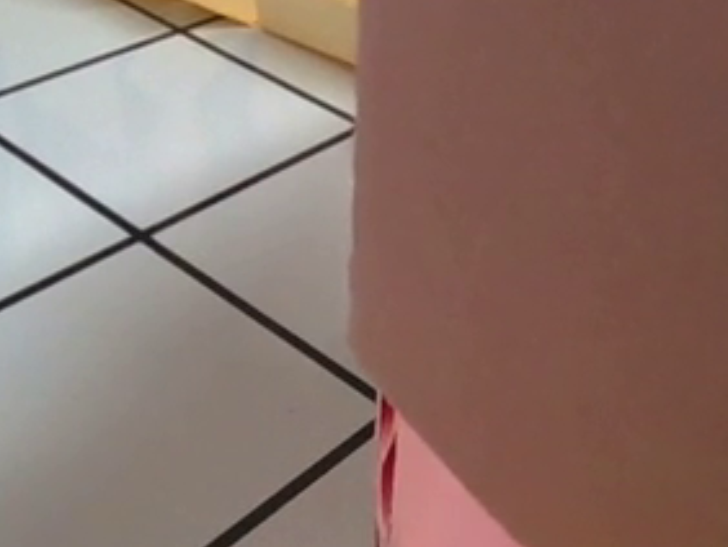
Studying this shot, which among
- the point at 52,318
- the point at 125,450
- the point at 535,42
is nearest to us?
the point at 535,42

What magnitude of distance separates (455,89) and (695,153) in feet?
0.056

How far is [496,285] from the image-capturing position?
2.56 inches

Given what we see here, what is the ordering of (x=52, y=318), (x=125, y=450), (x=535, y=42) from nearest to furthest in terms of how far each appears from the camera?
(x=535, y=42), (x=125, y=450), (x=52, y=318)

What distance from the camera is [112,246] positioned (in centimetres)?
30.0

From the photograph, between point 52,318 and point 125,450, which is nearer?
point 125,450

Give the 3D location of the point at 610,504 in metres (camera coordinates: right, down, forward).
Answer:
(0.016, 0.015, 0.065)

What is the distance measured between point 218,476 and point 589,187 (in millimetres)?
192

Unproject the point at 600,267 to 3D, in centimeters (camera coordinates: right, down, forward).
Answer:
(1.3, 0.0, 5.7)

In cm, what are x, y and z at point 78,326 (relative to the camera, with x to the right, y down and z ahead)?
(-7.5, 1.4, 27.1)

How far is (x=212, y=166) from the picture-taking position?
339 mm

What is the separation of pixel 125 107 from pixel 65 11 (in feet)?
0.273

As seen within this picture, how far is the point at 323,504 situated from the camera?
9.06 inches

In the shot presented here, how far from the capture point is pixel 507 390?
6.9 centimetres

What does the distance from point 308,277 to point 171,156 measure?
0.251 feet

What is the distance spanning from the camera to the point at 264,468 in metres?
0.237

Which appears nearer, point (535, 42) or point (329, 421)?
point (535, 42)

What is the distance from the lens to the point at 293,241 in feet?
1.014

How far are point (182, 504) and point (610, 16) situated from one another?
196mm

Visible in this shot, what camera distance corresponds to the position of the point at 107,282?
28.7 centimetres

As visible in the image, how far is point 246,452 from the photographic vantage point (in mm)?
240

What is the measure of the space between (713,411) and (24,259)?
265 millimetres
